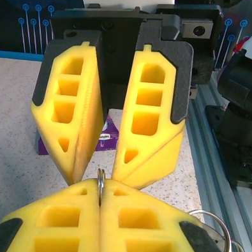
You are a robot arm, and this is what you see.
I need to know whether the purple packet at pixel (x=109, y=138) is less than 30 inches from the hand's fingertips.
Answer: Yep.
